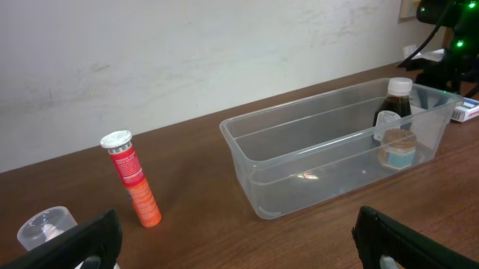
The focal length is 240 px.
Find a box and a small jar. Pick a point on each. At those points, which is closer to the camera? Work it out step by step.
Box: pixel (304, 149), depth ≈ 27.6 cm
Small jar: pixel (398, 143), depth ≈ 32.8 cm
Depths: 27.6 < 32.8
Closer to the camera: box
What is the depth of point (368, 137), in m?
0.300
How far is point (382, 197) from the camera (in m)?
0.321
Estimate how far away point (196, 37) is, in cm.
58.2
